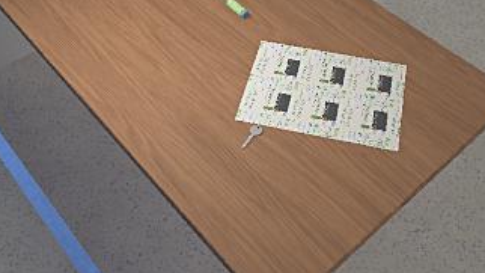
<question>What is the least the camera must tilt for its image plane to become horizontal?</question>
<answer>35°</answer>
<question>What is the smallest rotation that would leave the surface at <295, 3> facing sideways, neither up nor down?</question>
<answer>90°</answer>
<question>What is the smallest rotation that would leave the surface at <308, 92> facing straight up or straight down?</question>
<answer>0°</answer>
